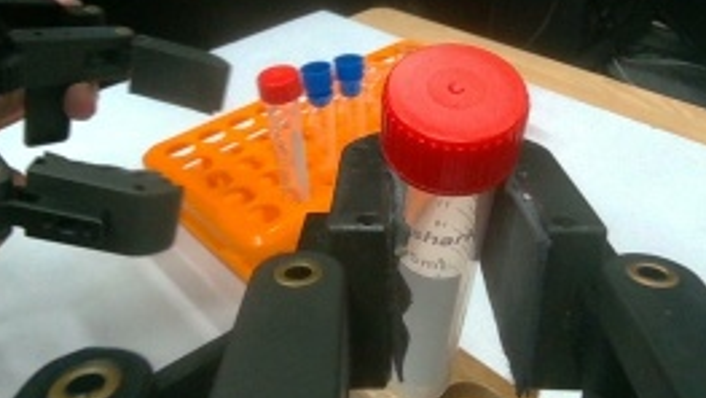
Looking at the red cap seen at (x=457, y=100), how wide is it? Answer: Something like 16 millimetres.
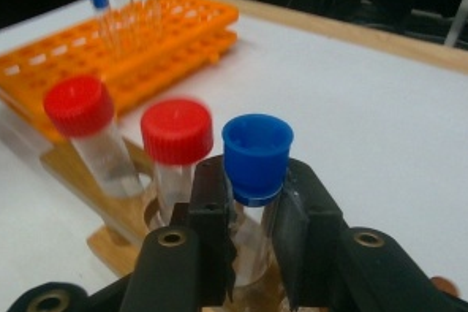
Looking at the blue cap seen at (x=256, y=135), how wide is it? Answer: Something like 13 millimetres.
